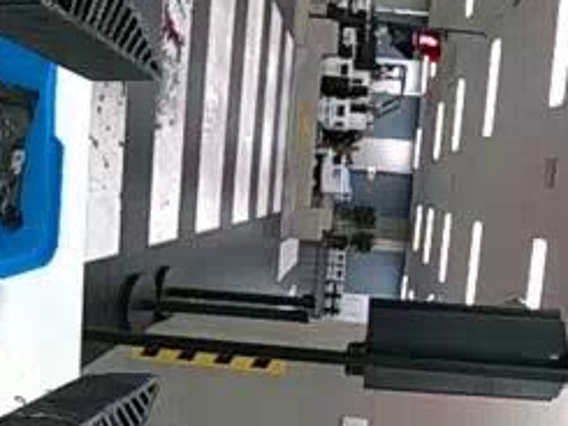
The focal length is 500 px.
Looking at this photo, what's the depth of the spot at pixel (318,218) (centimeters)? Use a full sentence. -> The camera is separated from the spot at pixel (318,218) by 673.6 centimeters.
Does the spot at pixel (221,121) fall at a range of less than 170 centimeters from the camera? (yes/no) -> no
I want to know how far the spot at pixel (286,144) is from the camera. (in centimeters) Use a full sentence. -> The distance from the camera to the spot at pixel (286,144) is 627.1 centimeters.
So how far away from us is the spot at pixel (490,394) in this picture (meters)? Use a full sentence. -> The range from the camera to the spot at pixel (490,394) is 1.660 meters.
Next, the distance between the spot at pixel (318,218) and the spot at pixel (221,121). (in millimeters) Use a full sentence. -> The straight-line distance between the spot at pixel (318,218) and the spot at pixel (221,121) is 3259 millimeters.
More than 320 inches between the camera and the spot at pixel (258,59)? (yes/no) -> no
